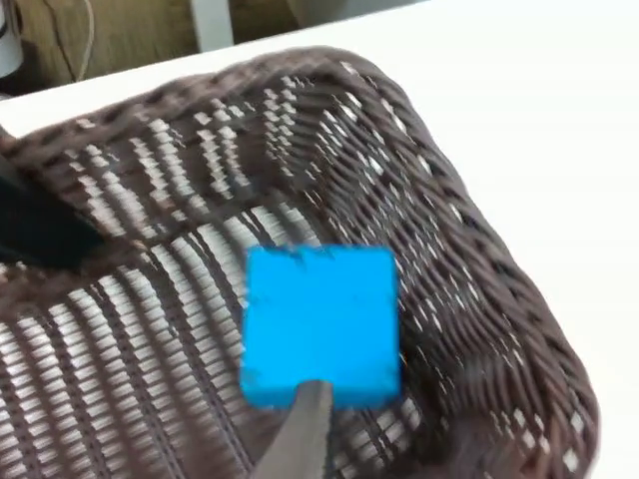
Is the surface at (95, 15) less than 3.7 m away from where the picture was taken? Yes.
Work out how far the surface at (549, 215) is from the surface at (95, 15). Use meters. 1.680 m.
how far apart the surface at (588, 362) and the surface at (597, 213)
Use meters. 0.151 m.
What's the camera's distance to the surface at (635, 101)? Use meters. 0.640 m.
